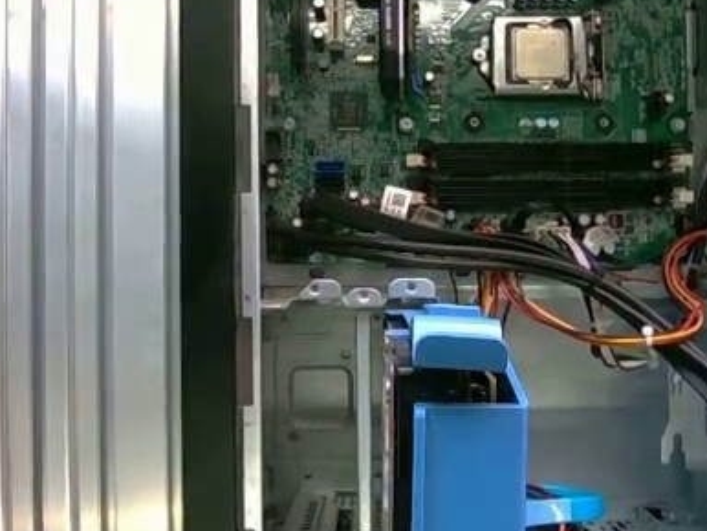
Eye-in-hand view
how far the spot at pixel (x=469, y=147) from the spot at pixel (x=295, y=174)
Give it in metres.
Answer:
0.099 metres
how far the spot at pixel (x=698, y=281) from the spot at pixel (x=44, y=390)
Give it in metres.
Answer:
0.379 metres
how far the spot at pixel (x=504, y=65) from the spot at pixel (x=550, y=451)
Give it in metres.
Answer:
0.227 metres
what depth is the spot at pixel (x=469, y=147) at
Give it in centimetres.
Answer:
40.7 centimetres
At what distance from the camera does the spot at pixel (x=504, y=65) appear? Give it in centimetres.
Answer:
41.0 centimetres
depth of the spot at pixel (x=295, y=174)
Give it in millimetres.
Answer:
414 millimetres
